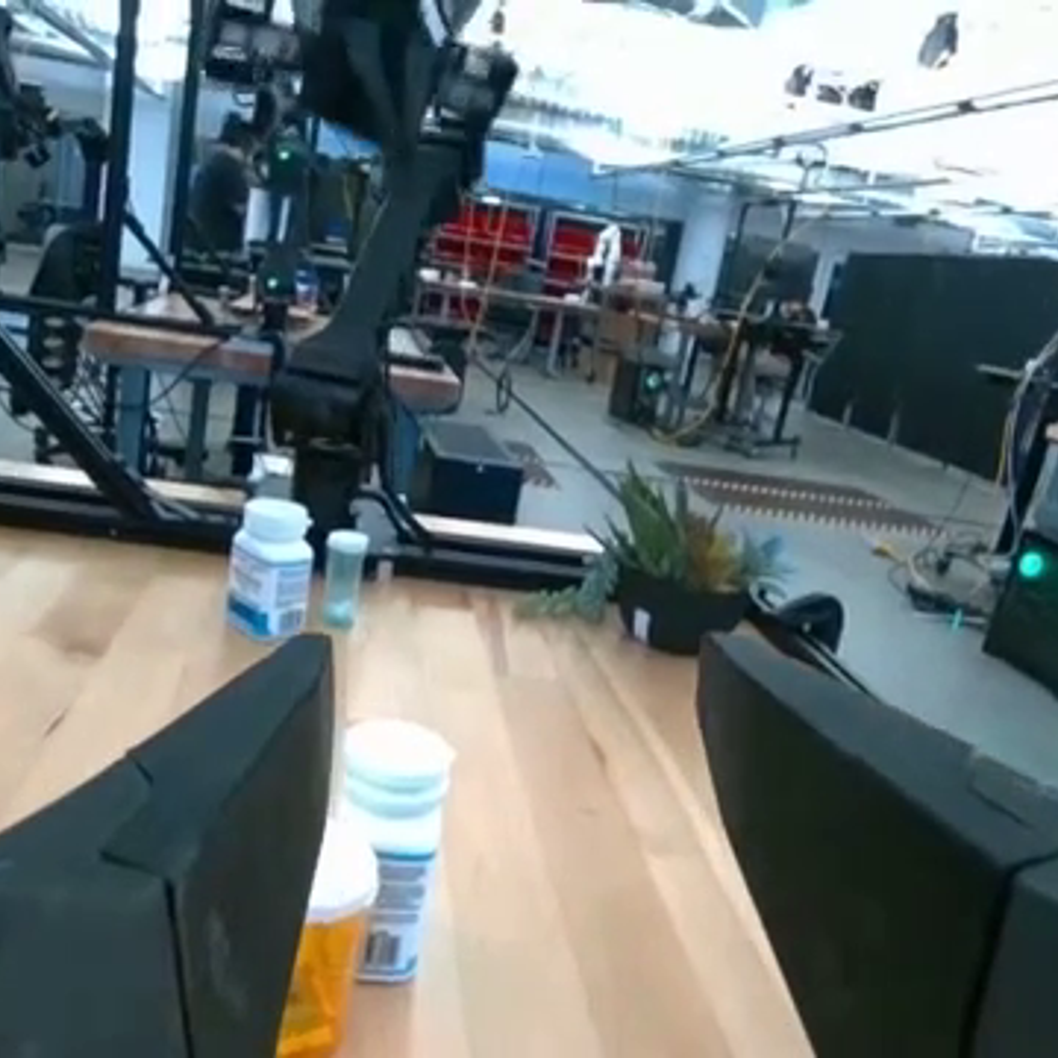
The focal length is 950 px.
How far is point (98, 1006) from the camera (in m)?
0.049
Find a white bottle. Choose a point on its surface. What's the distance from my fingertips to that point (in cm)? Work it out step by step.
Where the fingertips would meet: at (533, 691), depth ≈ 10.9 cm
White bottle: at (398, 759), depth ≈ 33.4 cm
Ahead = object depth − fingertip depth = 33.4 − 10.9 = 22.5 cm
Right of the fingertips ≈ -2.6 cm
Down from the fingertips ≈ 6.2 cm
Straight-line distance = √(ahead² + right² + down²) = √(22.5² + (-2.6)² + 6.2²) = 23.5 cm
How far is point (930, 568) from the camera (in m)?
4.636
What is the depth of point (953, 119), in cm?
487.5
